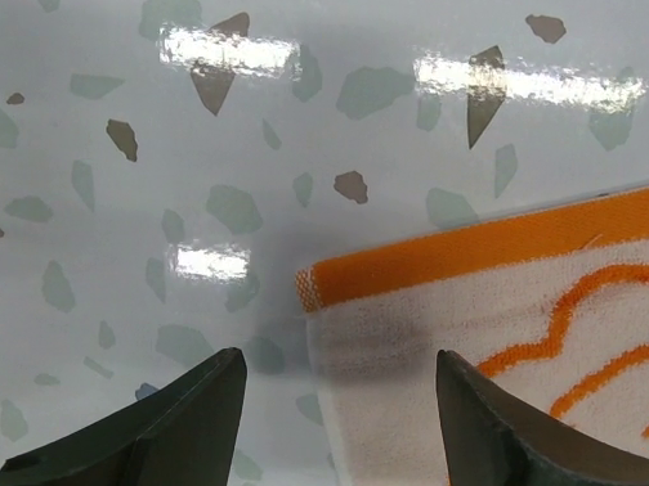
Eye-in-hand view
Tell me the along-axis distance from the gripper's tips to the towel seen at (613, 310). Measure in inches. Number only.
0.7
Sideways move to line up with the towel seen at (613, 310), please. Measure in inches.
right by 3.5
